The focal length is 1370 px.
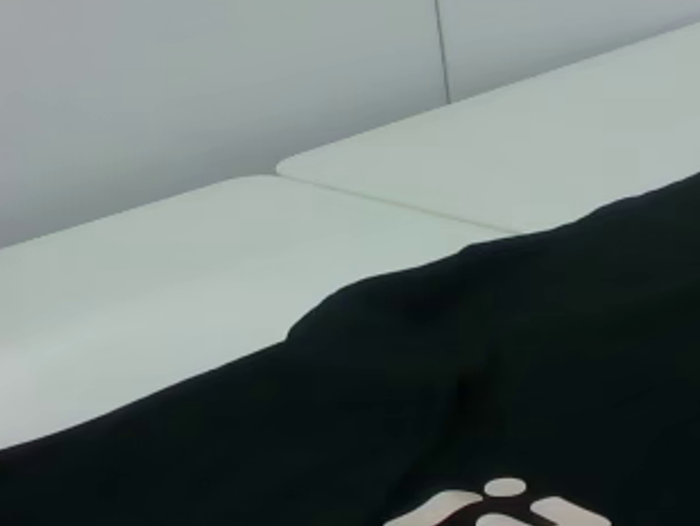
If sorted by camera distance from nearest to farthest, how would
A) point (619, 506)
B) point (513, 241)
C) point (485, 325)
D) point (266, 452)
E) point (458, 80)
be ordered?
point (619, 506)
point (266, 452)
point (485, 325)
point (513, 241)
point (458, 80)

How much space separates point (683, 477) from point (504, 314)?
0.166 meters

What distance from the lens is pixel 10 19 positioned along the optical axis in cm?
86.8

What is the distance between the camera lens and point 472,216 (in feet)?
2.481

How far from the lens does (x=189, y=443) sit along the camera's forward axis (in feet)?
1.694

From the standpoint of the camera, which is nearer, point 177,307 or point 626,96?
point 177,307

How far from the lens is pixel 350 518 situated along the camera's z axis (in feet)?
1.474

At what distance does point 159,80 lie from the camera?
929 mm

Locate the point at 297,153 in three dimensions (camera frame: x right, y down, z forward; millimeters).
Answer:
(-38, -80, 999)

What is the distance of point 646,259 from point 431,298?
104 millimetres

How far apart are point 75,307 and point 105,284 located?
30 millimetres

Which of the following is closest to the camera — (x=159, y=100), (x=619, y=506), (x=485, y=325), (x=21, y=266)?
(x=619, y=506)

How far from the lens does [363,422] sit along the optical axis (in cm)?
51.2

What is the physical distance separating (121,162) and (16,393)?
0.337m

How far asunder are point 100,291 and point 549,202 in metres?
0.249

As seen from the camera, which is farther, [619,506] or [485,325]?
[485,325]

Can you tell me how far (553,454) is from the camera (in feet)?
1.549

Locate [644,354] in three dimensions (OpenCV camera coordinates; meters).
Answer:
(0.116, 0.036, 0.542)

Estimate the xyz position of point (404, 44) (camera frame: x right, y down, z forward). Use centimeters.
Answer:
(4.1, -16.3, 102.3)

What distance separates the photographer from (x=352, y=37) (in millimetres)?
999

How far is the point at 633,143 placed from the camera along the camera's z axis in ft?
2.758

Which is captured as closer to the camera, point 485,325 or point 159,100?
point 485,325
